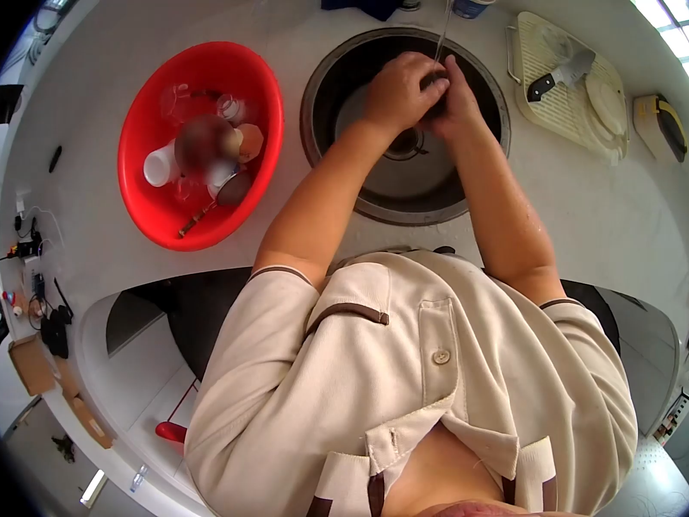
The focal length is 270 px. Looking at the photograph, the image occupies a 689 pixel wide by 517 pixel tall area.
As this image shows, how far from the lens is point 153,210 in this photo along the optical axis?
0.340m

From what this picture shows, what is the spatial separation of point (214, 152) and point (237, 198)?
7.8cm

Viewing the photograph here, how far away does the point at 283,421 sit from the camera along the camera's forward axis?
0.455 ft

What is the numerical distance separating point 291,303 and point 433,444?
16.1 centimetres

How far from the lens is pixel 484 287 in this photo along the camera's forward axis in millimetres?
220

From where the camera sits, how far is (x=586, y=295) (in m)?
1.590

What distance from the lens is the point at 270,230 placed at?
297 millimetres

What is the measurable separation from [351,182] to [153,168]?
33.0 cm

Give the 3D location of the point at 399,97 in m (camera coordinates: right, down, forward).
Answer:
(0.059, -0.183, 0.258)

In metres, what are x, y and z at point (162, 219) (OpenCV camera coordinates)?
(-0.286, -0.058, 0.341)

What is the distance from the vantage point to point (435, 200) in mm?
523

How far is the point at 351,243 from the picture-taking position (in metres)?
0.438

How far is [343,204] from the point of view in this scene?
0.995 feet

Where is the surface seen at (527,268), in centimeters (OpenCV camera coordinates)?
(21.7, 1.2, 26.2)

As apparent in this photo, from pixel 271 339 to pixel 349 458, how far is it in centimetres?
10.9

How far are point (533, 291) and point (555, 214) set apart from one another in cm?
28.9

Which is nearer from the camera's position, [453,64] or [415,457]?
[415,457]

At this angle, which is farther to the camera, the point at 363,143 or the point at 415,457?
the point at 363,143

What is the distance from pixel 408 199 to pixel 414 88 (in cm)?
28.7

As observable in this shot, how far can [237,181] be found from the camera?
14.27 inches
